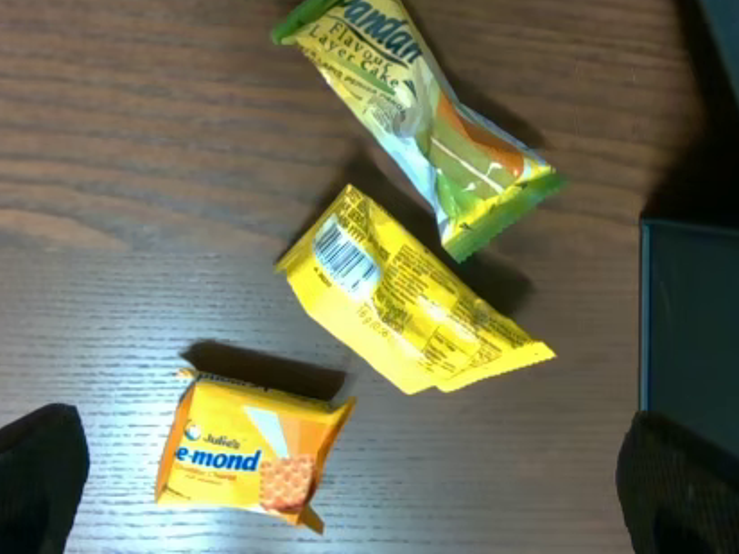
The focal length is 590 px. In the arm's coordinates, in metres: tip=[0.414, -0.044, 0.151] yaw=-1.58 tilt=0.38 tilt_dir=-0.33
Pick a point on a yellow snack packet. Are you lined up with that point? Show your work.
Yellow snack packet: pixel (377, 291)
Spot straight below the gripper: (303, 283)
Error right in the picture ~ 0.028 m
Error up in the picture ~ -0.002 m
Picture right, in the arm's axes = (cos(yaw), sin(yaw)) = (cos(-1.58), sin(-1.58)) = (-0.009, -1.000)
Picture up, in the arm's axes = (-sin(yaw), cos(yaw)) = (1.000, -0.009)
Move = error right * picture right + error up * picture up = 0.028 * (-0.009, -1.000) + (-0.002) * (1.000, -0.009) = (-0.002, -0.028) m
Target = tip + move = (0.414, -0.044) + (-0.002, -0.028) = (0.412, -0.072) m
Length of the move = sqrt((-0.002)**2 + (-0.028)**2) = 0.028 m
Lined up (within 0.02 m)? 0.028 >= 0.02, so no
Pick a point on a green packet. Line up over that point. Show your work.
Green packet: pixel (478, 174)
Spot straight below the gripper: (303, 283)
Error right in the picture ~ 0.066 m
Error up in the picture ~ 0.044 m
Picture right, in the arm's axes = (cos(yaw), sin(yaw)) = (cos(-1.58), sin(-1.58)) = (-0.009, -1.000)
Picture up, in the arm's axes = (-sin(yaw), cos(yaw)) = (1.000, -0.009)
Move = error right * picture right + error up * picture up = 0.066 * (-0.009, -1.000) + 0.044 * (1.000, -0.009) = (0.043, -0.066) m
Target = tip + move = (0.414, -0.044) + (0.043, -0.066) = (0.457, -0.110) m
Length of the move = sqrt(0.043**2 + (-0.066)**2) = 0.079 m
Lined up to begin with (within 0.02 m)? 0.079 >= 0.02, so no
